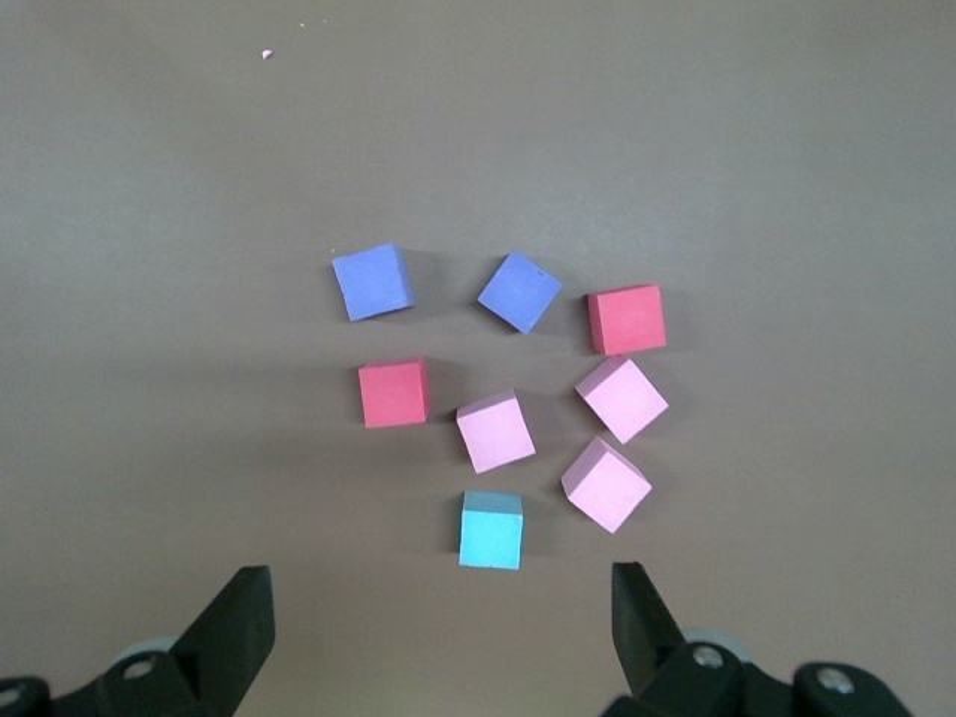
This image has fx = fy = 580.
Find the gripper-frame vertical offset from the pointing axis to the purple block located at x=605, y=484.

11.0 centimeters down

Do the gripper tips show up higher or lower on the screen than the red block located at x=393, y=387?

Lower

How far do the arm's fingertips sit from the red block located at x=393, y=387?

Approx. 40.7 centimeters

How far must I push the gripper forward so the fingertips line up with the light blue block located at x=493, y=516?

Approx. 40.5 centimeters

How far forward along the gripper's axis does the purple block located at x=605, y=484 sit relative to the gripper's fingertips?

Approx. 39.8 centimeters

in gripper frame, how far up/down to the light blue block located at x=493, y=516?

14.4 centimeters down

